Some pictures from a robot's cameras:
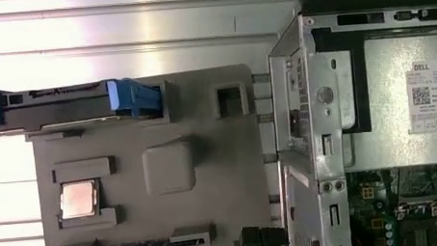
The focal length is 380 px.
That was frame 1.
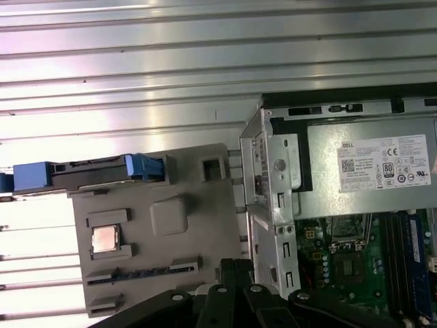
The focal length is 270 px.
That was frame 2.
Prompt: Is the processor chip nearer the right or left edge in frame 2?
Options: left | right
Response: left

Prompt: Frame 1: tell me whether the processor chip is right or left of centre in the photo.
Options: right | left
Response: left

